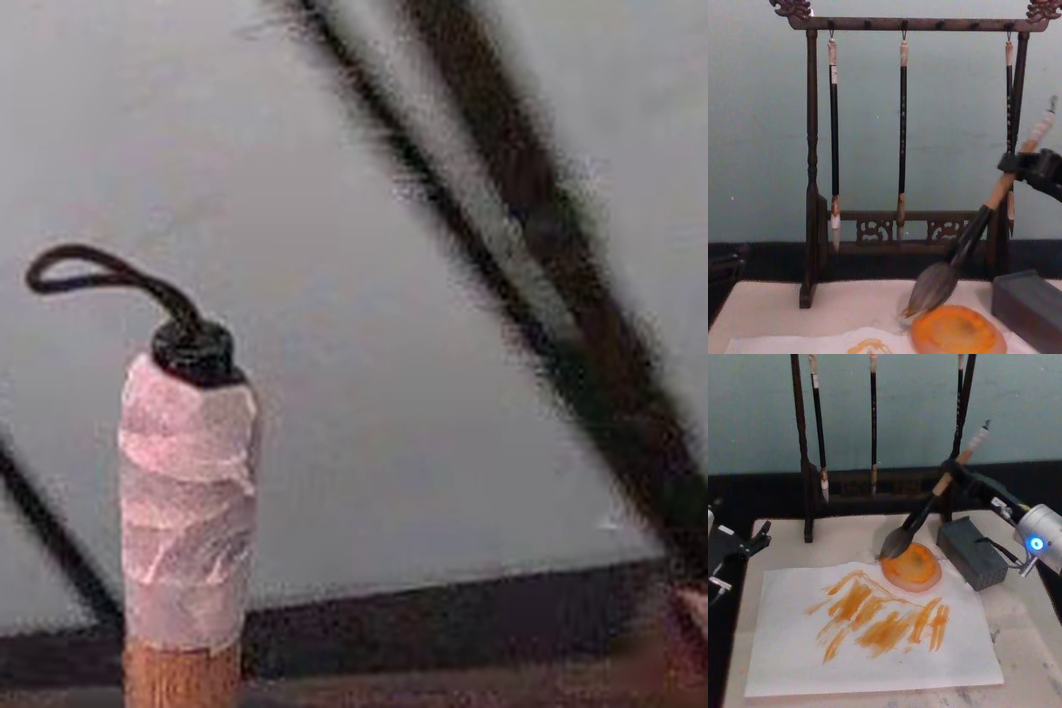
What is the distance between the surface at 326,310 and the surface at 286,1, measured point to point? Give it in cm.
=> 26.8
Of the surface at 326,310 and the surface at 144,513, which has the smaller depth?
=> surface at 144,513
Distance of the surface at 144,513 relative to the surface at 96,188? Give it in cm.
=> 35.1
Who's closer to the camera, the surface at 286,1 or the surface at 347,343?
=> surface at 286,1
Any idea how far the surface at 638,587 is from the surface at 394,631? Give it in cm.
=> 10.2
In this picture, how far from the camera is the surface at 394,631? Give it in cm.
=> 52.9
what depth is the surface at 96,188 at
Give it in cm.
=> 46.3
